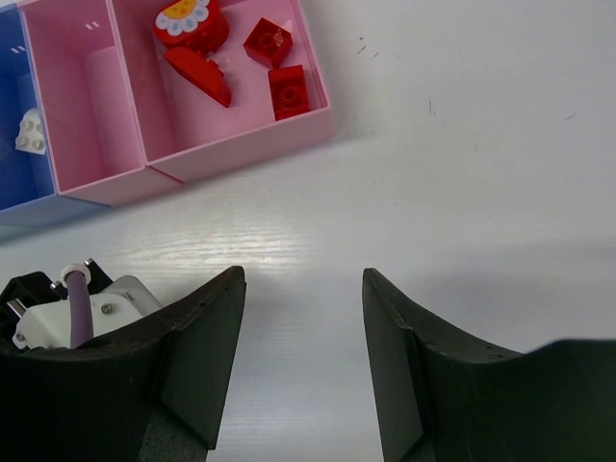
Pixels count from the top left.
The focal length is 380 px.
- To keep clear of the beige brick @ (29, 135), which way should the gripper head, left or right, from the camera's view?
- Right
- Suppose the beige brick @ (29, 135) gets nudged to the right in the picture; would it end up more centred?
- Yes
